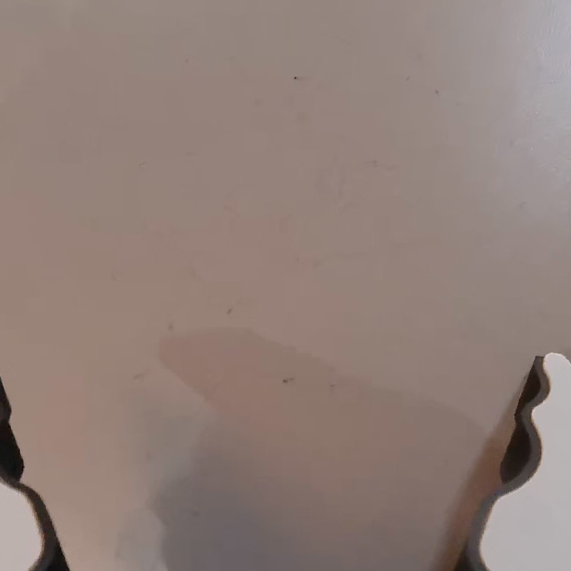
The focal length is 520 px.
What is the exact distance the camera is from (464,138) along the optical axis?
0.552 feet

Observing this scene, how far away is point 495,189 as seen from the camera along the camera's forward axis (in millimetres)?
159

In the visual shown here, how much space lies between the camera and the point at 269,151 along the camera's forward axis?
183mm

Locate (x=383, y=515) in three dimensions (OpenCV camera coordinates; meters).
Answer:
(0.026, 0.061, 0.130)

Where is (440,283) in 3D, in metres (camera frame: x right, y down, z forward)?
(0.044, 0.001, 0.152)

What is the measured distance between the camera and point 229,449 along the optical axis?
146mm

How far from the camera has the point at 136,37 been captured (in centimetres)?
21.7

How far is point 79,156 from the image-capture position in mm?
202

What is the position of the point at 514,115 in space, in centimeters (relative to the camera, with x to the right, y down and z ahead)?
(6.7, -4.8, 16.7)

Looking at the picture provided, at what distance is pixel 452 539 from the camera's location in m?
0.12

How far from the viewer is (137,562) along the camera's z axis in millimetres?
139

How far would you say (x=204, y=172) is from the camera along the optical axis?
18.6cm
